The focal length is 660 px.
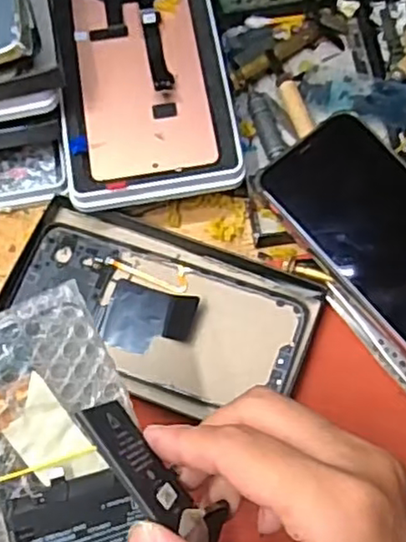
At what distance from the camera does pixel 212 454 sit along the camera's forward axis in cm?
22.5

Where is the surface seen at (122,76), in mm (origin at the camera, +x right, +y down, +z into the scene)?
(-47, -113, 403)

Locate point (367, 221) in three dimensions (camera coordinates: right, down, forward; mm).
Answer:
(92, -26, 374)

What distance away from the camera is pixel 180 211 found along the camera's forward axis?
41.3 centimetres

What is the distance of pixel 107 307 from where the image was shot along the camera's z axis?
0.377 meters

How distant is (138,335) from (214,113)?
135 millimetres

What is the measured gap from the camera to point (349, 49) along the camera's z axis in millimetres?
454

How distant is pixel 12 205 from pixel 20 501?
0.221 m

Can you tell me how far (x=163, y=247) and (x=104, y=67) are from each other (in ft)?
0.369

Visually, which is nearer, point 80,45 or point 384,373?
point 384,373

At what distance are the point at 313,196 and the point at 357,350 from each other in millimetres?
91

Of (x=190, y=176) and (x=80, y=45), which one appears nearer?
(x=190, y=176)

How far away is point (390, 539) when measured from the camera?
20.2 cm

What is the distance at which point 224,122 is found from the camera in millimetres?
388

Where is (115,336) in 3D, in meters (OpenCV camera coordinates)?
(-0.049, 0.038, 0.371)

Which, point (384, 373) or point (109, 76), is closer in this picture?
point (384, 373)

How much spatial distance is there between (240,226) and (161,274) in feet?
0.187

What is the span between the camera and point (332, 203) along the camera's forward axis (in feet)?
1.248

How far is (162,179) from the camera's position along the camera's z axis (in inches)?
14.72

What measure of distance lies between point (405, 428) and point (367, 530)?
0.153 m

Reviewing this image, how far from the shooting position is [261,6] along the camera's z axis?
459 millimetres
